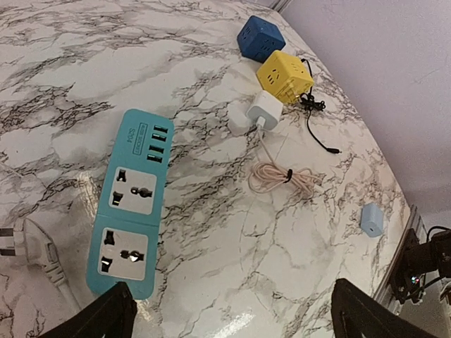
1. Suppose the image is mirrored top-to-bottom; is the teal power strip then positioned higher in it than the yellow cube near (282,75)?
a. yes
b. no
a
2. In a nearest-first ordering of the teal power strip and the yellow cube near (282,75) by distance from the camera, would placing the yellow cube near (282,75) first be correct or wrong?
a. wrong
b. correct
a
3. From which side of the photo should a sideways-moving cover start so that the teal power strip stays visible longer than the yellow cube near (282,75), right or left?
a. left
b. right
b
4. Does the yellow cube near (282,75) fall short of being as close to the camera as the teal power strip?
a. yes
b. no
a
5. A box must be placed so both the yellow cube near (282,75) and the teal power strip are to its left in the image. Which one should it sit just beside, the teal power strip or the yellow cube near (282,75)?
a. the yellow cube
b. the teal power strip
a
